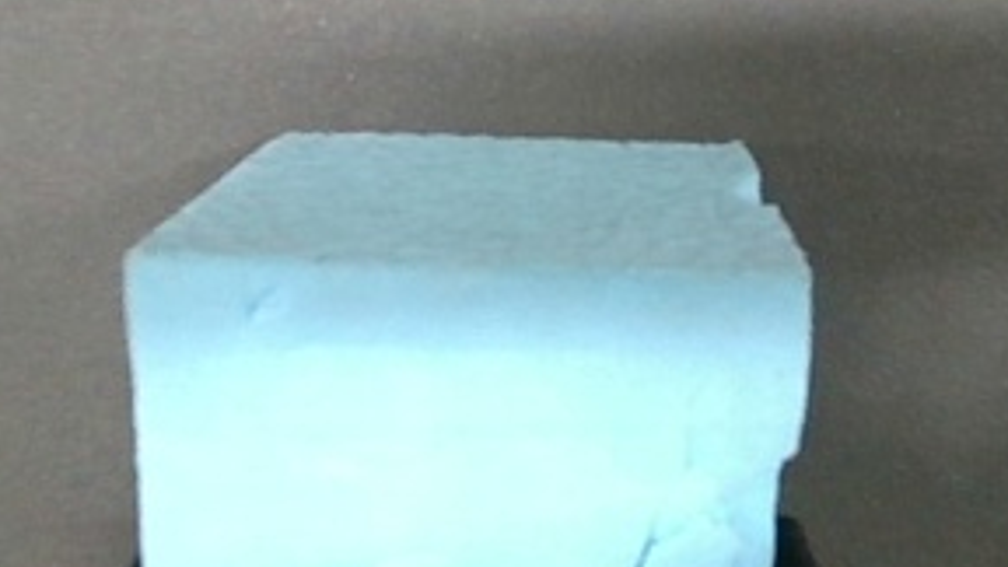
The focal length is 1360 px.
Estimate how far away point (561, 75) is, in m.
0.17
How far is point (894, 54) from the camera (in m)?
0.16
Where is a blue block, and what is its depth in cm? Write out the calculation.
Position in the image: (474, 386)
Edge pixels: (141, 518), (771, 536)
Size in the image = √((771 − 141)² + (536 − 518)²) = 630 px
True size ≈ 5.2 cm
Distance from the camera = focal length × true size / size in the image = 1360 × 5.2 / 630 = 11.2 cm
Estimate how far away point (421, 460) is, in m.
0.11
